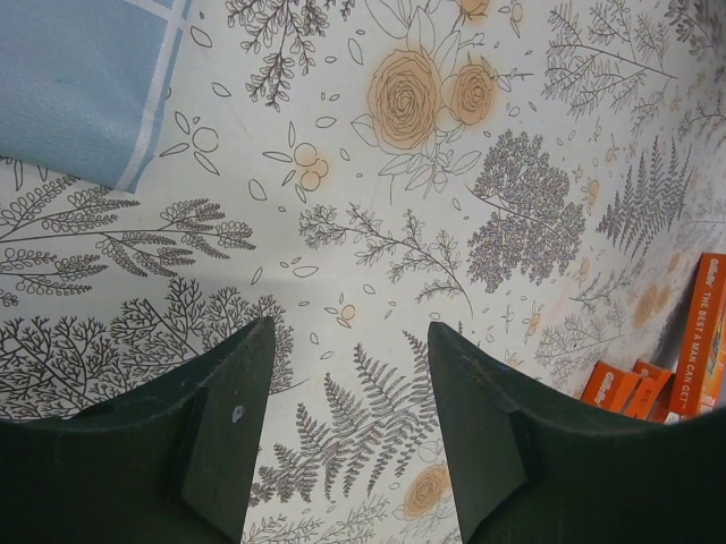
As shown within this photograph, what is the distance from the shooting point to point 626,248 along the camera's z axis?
1.165 feet

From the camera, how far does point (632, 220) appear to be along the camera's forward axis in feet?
1.14

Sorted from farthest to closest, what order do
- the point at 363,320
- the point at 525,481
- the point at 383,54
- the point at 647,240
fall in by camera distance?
the point at 647,240
the point at 363,320
the point at 383,54
the point at 525,481

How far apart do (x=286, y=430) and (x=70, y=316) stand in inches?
4.05

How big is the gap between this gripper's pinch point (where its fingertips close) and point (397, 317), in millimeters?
74

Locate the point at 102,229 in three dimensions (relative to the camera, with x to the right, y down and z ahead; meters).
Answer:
(-0.075, -0.014, 0.131)

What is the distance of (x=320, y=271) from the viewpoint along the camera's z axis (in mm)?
183

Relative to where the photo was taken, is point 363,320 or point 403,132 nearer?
point 403,132

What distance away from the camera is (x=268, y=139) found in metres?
0.15

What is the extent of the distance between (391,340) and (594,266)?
7.85 inches

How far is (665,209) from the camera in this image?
0.38 meters

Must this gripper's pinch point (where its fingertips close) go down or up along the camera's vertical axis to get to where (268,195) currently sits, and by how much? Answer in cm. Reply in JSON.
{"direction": "up", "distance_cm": 4.7}

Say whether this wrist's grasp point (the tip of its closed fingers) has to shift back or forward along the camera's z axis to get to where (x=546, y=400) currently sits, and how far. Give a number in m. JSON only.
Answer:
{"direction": "back", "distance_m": 0.068}

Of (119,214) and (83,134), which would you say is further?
(119,214)

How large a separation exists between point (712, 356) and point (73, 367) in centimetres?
57.2

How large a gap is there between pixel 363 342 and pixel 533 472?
0.15 metres

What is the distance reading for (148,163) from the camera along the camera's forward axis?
121mm

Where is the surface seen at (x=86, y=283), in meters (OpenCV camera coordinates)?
(-0.081, 0.002, 0.133)

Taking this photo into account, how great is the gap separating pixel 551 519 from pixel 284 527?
0.625 feet

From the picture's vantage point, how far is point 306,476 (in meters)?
0.22

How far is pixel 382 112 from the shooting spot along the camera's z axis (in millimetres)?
177

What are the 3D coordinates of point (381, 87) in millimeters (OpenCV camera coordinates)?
(11, -74, 173)

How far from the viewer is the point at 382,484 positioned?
0.26 meters

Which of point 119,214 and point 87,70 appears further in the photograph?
point 119,214

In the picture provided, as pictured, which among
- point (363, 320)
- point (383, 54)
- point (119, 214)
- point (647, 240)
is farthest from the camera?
point (647, 240)

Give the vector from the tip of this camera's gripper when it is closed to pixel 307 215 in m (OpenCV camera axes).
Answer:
(-0.016, -0.041, 0.022)

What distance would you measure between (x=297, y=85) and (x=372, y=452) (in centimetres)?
18.6
